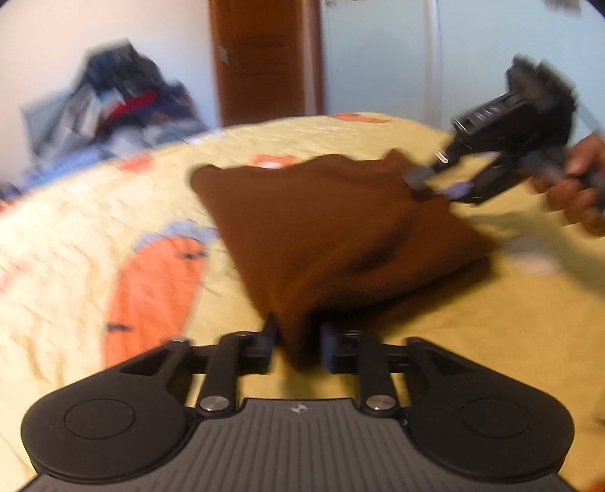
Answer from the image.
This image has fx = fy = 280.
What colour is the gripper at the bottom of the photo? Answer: The gripper at the bottom is black and dark grey.
Checking: how far is the brown door near <264, 61> from my camera right now? Give it in m. Answer: Depth: 2.197 metres.
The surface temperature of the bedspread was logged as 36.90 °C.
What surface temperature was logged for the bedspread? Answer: 36.90 °C
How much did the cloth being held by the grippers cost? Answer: I can't tell what the cloth cost from the photo.
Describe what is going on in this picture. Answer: Two black grippers are holding a brown cloth over a yellow printed bedspread, with a pile of clothes and a door in the blurry background.
